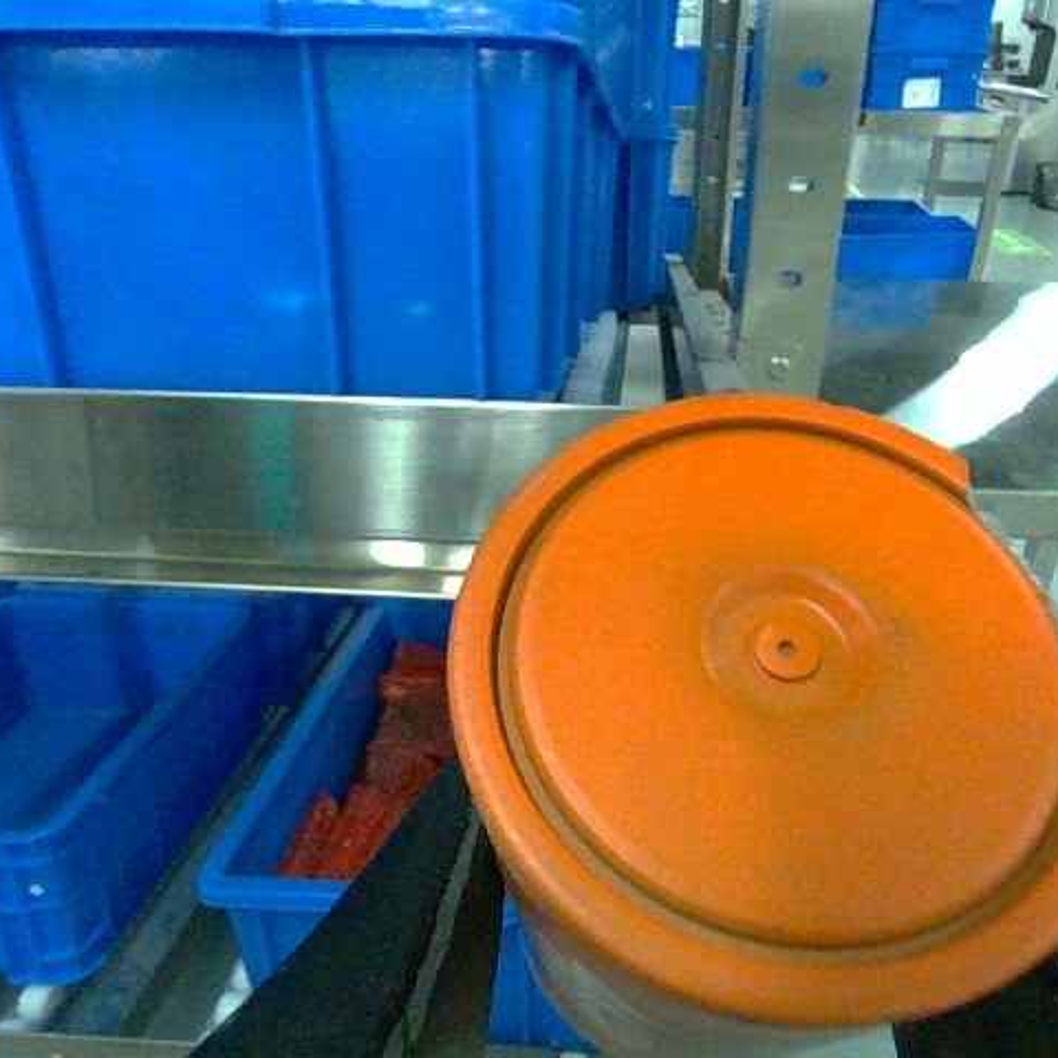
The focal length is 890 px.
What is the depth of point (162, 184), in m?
0.364
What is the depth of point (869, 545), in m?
0.065
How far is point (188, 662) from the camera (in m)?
1.071
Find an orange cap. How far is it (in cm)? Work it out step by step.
Location: (776, 706)
Opposite edges: (485, 820), (1054, 618)
Size in pixels = sqrt((1054 - 485)^2 + (820 - 618)^2) = 604 px
True size: about 4.3 cm
Depth = focal length * true size / size in pixels = 890 * 4.3 / 604 = 6.3 cm
